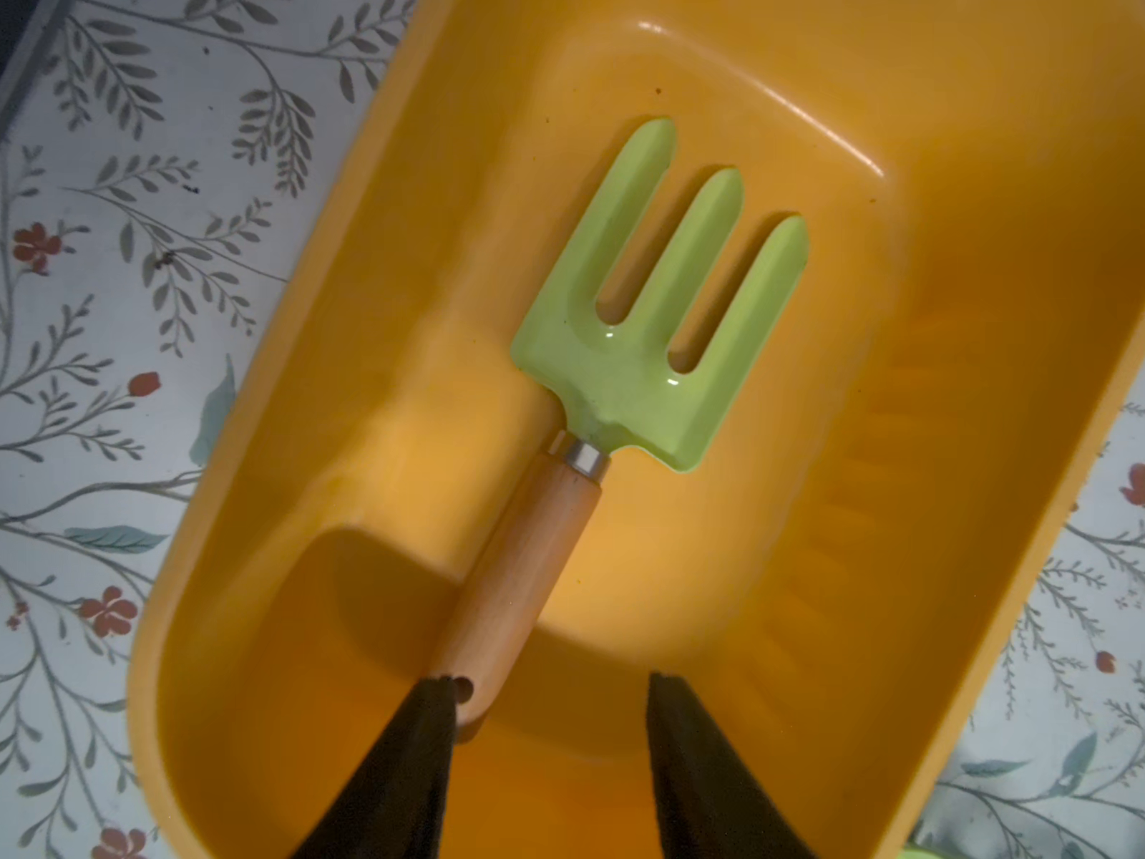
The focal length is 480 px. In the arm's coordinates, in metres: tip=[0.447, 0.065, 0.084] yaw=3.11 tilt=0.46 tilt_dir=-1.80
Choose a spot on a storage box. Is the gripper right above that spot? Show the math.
Storage box: pixel (1048, 374)
Spot straight below the gripper: (526, 607)
Offset right in the image ≈ 0.126 m
Offset up in the image ≈ 0.062 m
Image right, in the arm's axes = (cos(yaw), sin(yaw)) = (cos(3.11), sin(3.11)) = (-1.000, 0.032)
Image up, in the arm's axes = (-sin(yaw), cos(yaw)) = (-0.032, -1.000)
Move = offset right * image right + offset up * image up = 0.126 * (-1.000, 0.032) + 0.062 * (-0.032, -1.000) = (-0.128, -0.058) m
Target = tip + move = (0.447, 0.065) + (-0.128, -0.058) = (0.319, 0.007) m
Distance to move = sqrt((-0.128)^2 + (-0.058)^2) = 0.141 m
Lined up (within 0.02 m)? 0.141 >= 0.02, so no
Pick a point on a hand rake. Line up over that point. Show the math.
Hand rake: pixel (607, 387)
Spot straight below the gripper: (526, 607)
Offset right in the image ≈ 0.026 m
Offset up in the image ≈ 0.062 m
Image right, in the arm's axes = (cos(yaw), sin(yaw)) = (cos(3.11), sin(3.11)) = (-1.000, 0.032)
Image up, in the arm's axes = (-sin(yaw), cos(yaw)) = (-0.032, -1.000)
Move = offset right * image right + offset up * image up = 0.026 * (-1.000, 0.032) + 0.062 * (-0.032, -1.000) = (-0.028, -0.061) m
Target = tip + move = (0.447, 0.065) + (-0.028, -0.061) = (0.419, 0.004) m
Distance to move = sqrt((-0.028)^2 + (-0.061)^2) = 0.067 m
Lined up before moving (within 0.02 m)? 0.067 >= 0.02, so no
